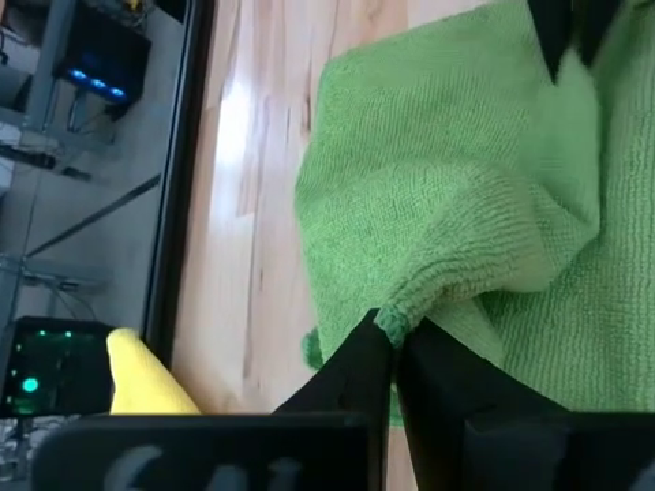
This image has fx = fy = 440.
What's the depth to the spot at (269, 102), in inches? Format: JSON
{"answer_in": 13.1}
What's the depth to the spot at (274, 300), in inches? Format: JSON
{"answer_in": 10.9}
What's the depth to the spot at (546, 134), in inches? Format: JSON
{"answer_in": 6.5}
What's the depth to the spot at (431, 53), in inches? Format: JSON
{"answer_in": 8.4}
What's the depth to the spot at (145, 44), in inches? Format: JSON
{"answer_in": 125.8}
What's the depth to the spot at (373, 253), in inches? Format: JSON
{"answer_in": 7.4}
